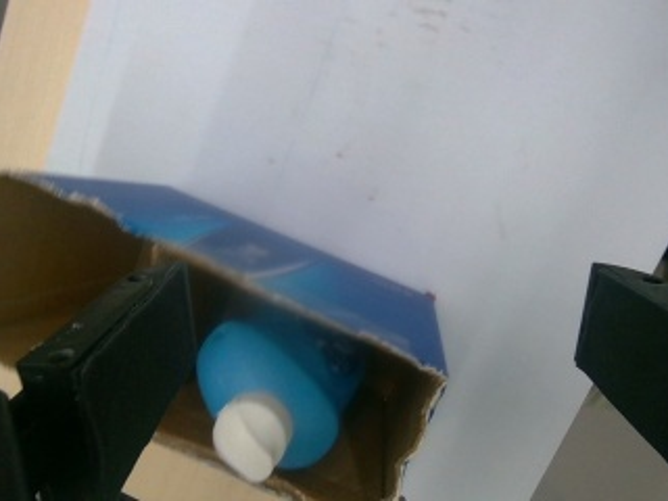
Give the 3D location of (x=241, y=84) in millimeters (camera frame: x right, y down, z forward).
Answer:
(-76, -136, 371)

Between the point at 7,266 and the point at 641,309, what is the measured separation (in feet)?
1.05

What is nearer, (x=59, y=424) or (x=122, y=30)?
(x=59, y=424)

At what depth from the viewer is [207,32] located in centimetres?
37.1

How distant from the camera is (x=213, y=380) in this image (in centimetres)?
23.2

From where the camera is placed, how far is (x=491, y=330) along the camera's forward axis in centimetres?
36.2

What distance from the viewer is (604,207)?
0.34 meters

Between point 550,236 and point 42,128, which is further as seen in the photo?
point 42,128

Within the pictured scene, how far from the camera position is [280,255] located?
302 mm

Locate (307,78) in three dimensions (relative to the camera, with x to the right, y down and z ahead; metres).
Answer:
(-0.021, -0.137, 0.362)

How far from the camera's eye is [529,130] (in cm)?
34.0

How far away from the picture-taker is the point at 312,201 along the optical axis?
0.37m

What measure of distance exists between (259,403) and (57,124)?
1.121ft

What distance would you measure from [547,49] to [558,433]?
300 millimetres

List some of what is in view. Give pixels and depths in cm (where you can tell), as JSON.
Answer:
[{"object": "box", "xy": [316, 287]}, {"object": "bottle", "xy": [301, 370], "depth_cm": 23.6}]

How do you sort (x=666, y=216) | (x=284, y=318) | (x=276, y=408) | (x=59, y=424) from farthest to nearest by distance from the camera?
(x=666, y=216) > (x=284, y=318) > (x=276, y=408) > (x=59, y=424)

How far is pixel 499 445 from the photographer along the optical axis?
1.220ft

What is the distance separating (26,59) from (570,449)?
1204 mm
